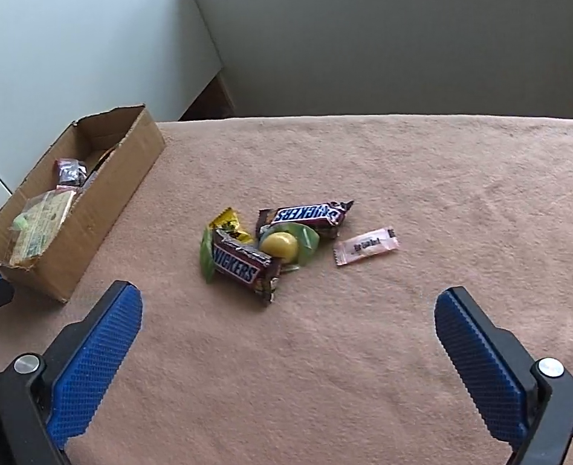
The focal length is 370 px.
Q1. Depth of the point at (403, 453) from the viewer (cm)? Tell me briefly.
A1. Estimated at 18.6 centimetres.

Q2. Which one's nearer, the point at (130, 425) or the point at (9, 359)? Tell me briefly.
A2. That's the point at (130, 425).

Q3. How far is the point at (12, 212) to the point at (130, 425) (cm)? Tell me briefly.
A3. 34.1 centimetres or so.

